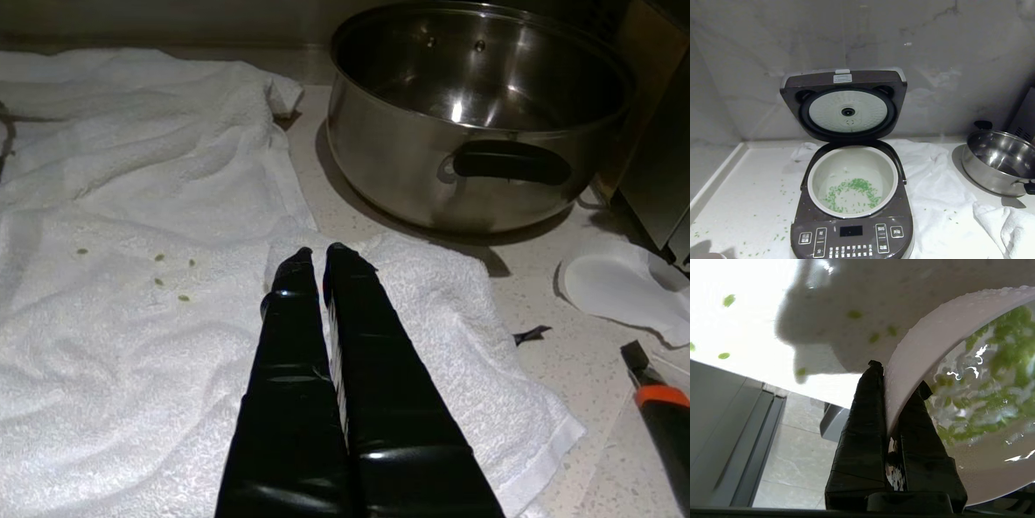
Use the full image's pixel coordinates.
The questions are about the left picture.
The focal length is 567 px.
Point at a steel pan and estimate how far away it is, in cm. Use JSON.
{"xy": [473, 105], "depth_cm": 56.1}
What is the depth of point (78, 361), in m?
0.368
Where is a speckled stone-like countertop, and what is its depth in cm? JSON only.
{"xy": [597, 465], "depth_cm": 34.5}
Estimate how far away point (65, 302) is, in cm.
40.1
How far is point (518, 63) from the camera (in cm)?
54.4
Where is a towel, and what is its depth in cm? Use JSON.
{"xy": [114, 323], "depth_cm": 39.1}
